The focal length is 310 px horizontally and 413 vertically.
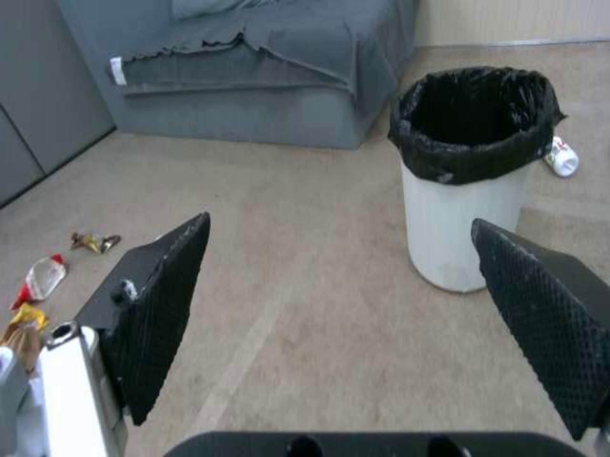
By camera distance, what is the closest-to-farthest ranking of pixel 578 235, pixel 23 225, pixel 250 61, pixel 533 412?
pixel 533 412, pixel 578 235, pixel 250 61, pixel 23 225

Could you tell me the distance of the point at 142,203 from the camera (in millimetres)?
1166

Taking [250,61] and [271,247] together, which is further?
[250,61]

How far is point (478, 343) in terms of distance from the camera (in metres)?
0.553

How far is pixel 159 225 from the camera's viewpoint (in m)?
1.042

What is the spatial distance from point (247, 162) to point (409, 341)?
80.0 cm

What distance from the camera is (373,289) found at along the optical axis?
0.682 m

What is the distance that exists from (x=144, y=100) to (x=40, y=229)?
600 millimetres

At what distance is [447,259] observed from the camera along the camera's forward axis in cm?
58.7

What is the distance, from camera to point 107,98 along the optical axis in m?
1.622

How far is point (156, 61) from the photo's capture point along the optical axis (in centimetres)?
124.7

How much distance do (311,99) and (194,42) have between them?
0.502 meters

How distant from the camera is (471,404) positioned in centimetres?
49.6

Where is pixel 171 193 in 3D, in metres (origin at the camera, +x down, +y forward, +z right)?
(-0.113, 1.156, -0.489)

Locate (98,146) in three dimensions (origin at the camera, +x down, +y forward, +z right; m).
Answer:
(-0.356, 1.669, -1.105)

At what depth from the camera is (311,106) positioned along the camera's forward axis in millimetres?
1048

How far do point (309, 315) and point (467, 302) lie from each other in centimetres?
31.7

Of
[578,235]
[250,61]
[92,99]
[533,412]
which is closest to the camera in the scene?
[533,412]

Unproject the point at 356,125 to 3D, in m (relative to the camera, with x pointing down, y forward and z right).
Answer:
(-0.266, 1.018, 0.173)

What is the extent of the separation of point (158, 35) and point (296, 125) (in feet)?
2.999

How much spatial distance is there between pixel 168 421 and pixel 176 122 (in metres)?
1.121

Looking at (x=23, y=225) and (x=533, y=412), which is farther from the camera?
(x=23, y=225)
